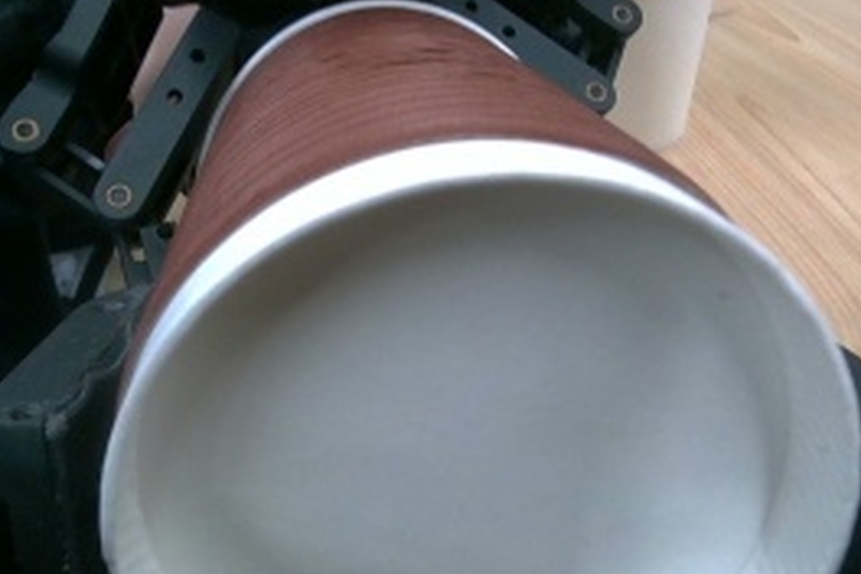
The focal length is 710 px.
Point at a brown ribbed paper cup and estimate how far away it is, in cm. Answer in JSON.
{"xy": [484, 461], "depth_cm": 6.6}
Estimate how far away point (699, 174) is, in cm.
32.8
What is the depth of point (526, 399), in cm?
6.4
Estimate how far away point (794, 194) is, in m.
0.304
